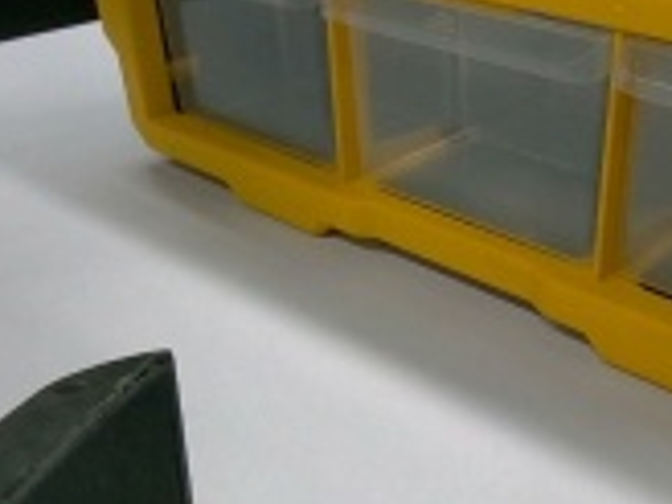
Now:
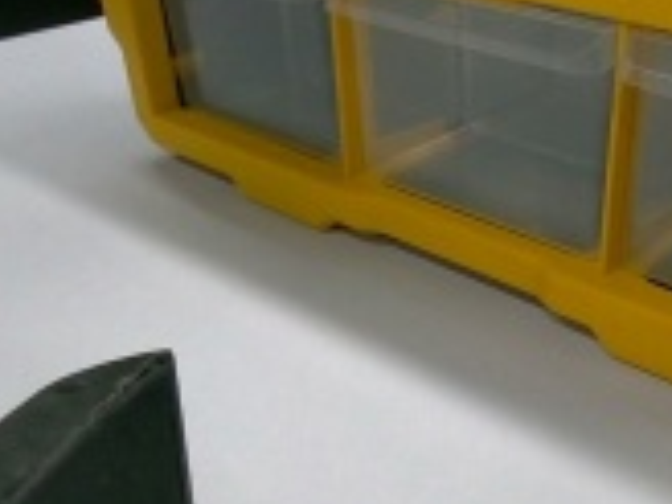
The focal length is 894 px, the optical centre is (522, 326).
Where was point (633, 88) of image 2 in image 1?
[627, 96]
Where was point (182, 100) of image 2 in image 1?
[177, 104]
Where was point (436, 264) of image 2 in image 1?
[431, 269]
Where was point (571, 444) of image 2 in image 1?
[565, 450]
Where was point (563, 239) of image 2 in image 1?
[557, 245]
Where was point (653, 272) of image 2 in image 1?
[648, 279]
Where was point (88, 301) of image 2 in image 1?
[82, 305]
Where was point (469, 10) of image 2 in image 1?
[465, 17]
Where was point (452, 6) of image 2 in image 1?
[448, 13]
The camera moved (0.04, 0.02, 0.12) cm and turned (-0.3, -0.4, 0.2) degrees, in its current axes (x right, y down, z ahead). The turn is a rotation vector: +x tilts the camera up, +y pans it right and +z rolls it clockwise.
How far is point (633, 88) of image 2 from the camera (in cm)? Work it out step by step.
Match in image 1: (627, 96)
Lens distortion: small
Without the rotation = (627, 96) rotated by (0.3, 0.4, -0.2) degrees = (633, 90)
Parallax in y = 90 - 88 = 2 px, too small to triangulate
Depth by eye ≈ 26.3 cm
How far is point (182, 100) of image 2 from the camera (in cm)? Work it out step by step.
Match in image 1: (177, 104)
Lens distortion: small
Without the rotation = (177, 104) rotated by (0.3, 0.4, -0.2) degrees = (183, 101)
Parallax in x = 183 - 182 = 1 px, too small to triangulate
Depth by eye ≈ 42.0 cm
